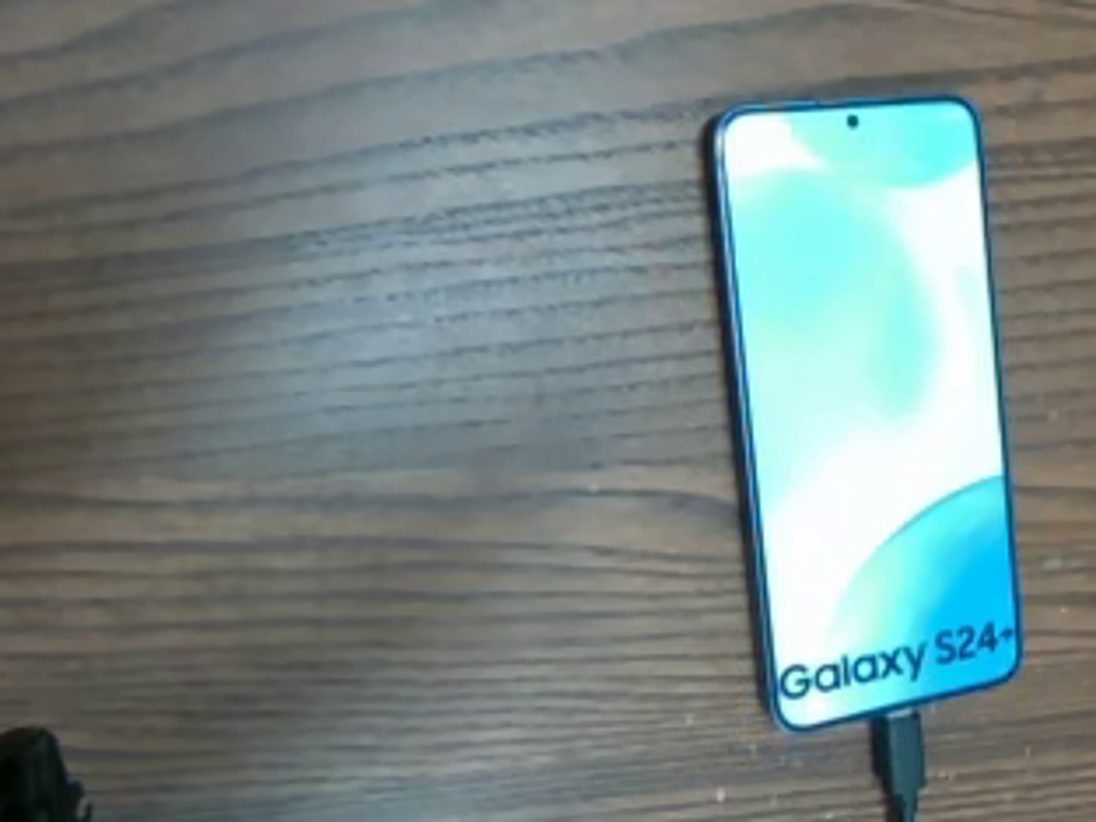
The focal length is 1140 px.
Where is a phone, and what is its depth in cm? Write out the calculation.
Location: (852, 204)
Endpoints: (839, 101), (899, 707)
Size in pixels = sqrt((899 - 839)**2 + (707 - 101)**2) = 609 px
Real size ~ 15.5 cm
Distance from the camera = focal length * real size / size in pixels = 1140 * 15.5 / 609 = 29.0 cm
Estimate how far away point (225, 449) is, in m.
0.249
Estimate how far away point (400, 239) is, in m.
0.258
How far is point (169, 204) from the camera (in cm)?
24.3
